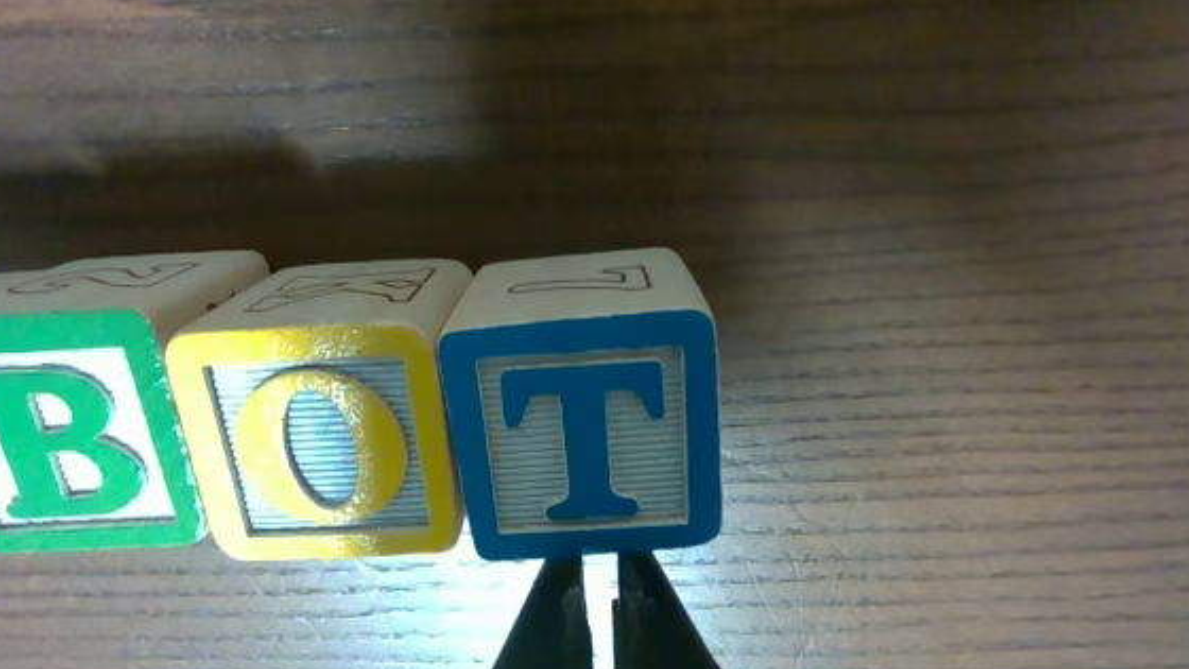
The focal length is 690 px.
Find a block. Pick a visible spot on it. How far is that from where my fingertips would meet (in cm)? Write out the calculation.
Where the fingertips would meet: pixel (577, 598), depth ~ 9.5 cm
Block: pixel (578, 340), depth ~ 7.3 cm
Forward = object depth - fingertip depth = 7.3 - 9.5 = -2.2 cm
Right of the fingertips ~ 0.0 cm
Down from the fingertips ~ -3.5 cm
Total distance = sqrt(forward**2 + right**2 + down**2) = sqrt((-2.2)**2 + 0.0**2 + (-3.5)**2) = 4.1 cm
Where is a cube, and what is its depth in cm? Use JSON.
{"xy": [37, 370], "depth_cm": 7.5}
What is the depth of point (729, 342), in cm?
10.6
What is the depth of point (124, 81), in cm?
9.4
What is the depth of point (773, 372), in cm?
10.7
